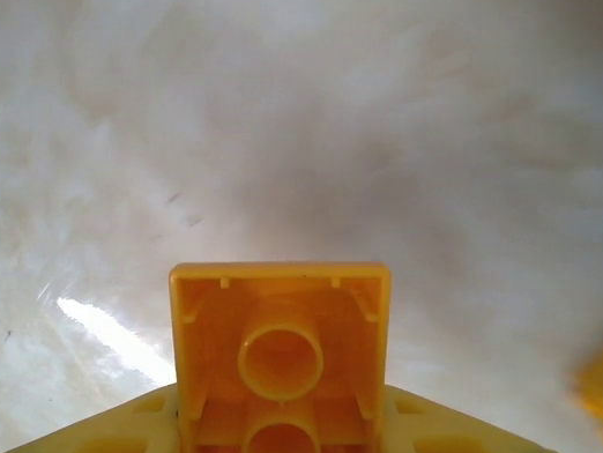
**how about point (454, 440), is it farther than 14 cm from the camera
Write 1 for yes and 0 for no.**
0

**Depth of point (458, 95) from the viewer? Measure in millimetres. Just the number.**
162

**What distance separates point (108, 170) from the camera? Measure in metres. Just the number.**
0.161

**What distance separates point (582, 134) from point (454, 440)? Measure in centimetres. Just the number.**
13.8

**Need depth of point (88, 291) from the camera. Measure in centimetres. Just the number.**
16.3

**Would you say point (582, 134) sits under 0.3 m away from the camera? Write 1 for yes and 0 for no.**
1

